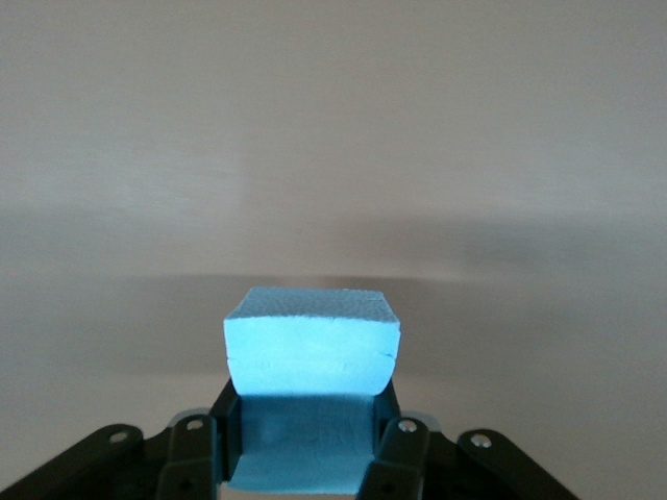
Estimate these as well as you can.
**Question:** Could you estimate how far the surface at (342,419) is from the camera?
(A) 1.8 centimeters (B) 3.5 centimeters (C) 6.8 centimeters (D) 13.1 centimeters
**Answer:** (D)

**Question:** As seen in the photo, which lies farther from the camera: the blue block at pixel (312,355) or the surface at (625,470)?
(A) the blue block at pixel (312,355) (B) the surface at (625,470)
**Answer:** (B)

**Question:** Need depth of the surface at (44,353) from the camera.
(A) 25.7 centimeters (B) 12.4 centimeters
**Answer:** (A)

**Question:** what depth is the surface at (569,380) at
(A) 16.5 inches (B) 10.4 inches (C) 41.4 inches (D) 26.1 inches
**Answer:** (B)

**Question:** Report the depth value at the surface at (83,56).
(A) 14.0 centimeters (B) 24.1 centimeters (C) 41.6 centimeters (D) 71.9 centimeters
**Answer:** (B)

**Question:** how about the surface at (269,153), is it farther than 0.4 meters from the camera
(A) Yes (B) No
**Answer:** (B)

